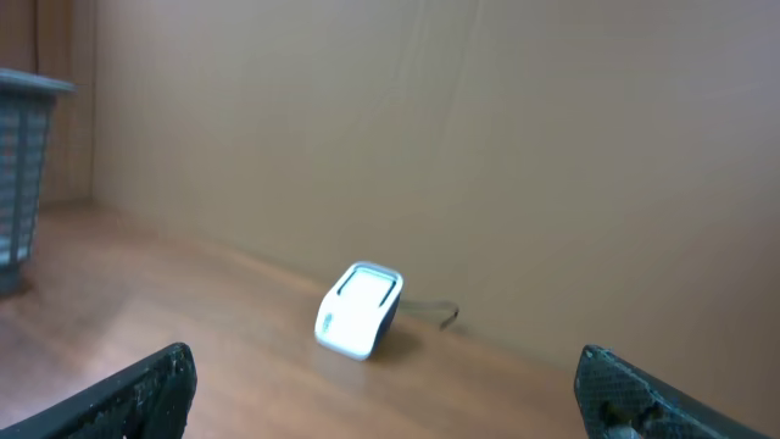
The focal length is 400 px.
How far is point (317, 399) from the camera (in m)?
0.444
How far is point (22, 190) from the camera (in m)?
0.500
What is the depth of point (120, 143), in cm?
92.1
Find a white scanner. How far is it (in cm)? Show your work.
Position in the image: (358, 306)
Edge pixels: (337, 350), (379, 266)
Apparent size = √((379 - 337)² + (350 - 266)²) = 94 px
Actual size ≈ 14.1 cm
Depth = focal length × actual size / apparent size = 400 × 14.1 / 94 = 60.0 cm
